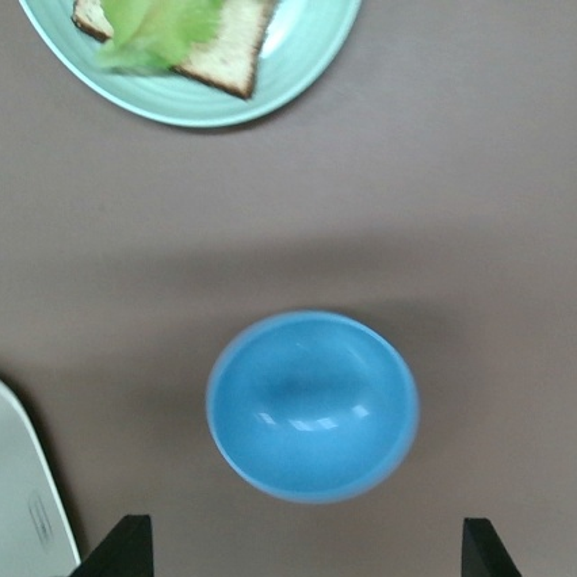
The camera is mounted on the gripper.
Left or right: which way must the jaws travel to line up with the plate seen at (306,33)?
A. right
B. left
B
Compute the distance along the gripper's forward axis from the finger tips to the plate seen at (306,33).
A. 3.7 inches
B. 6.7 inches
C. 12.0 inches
B
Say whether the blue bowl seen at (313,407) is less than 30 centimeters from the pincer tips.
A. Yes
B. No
A
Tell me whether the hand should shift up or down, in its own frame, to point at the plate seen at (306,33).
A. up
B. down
A
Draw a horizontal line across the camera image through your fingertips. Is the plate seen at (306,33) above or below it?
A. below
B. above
B
